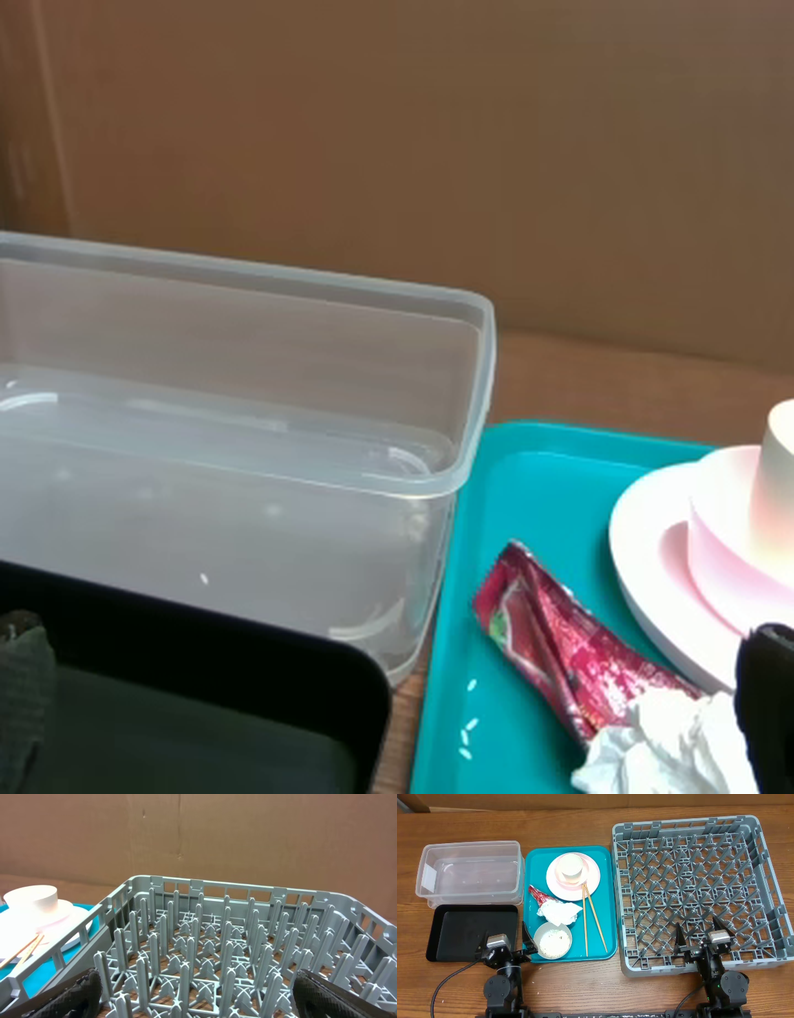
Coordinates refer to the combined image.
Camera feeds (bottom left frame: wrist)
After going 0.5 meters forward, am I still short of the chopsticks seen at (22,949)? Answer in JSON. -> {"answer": false}
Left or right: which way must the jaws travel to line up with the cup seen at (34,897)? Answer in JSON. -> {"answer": "left"}
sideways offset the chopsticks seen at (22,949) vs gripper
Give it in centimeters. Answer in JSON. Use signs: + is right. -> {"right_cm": -28.4}
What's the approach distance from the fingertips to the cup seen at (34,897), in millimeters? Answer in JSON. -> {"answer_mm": 256}
